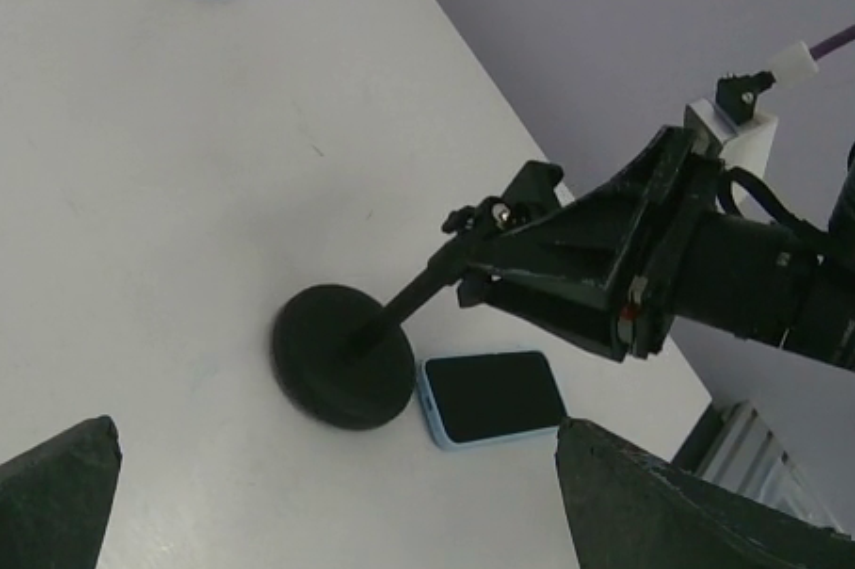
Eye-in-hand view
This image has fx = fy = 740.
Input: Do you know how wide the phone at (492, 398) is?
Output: 3 inches.
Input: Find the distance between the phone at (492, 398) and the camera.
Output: 23 inches.
